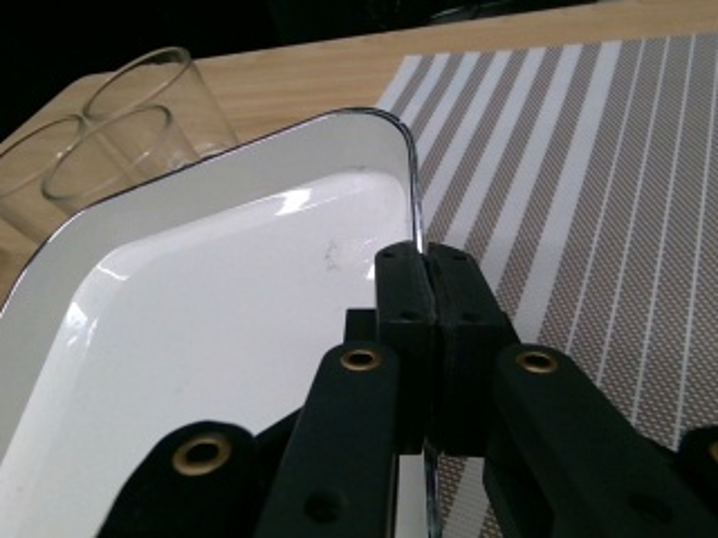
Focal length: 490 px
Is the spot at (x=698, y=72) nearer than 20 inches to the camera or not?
yes
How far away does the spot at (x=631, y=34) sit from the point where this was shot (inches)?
11.5 inches
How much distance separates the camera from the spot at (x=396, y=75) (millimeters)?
361 millimeters
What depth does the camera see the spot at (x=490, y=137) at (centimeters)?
27.7 centimeters
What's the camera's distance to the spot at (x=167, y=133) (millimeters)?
235 millimeters
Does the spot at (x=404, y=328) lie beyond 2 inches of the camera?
yes
